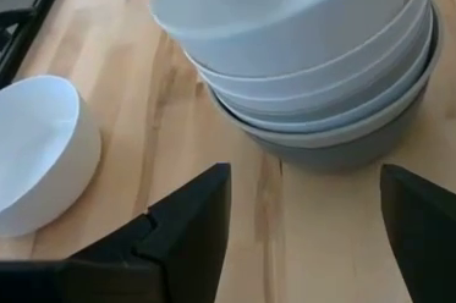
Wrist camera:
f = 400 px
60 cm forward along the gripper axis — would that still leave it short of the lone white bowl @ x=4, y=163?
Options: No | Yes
No
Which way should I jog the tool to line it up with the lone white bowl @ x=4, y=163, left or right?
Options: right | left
left
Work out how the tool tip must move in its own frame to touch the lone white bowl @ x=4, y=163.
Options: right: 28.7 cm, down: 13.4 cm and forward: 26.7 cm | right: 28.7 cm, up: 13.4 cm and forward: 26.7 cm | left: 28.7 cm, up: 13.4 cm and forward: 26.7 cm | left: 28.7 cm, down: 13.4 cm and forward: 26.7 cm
left: 28.7 cm, down: 13.4 cm and forward: 26.7 cm
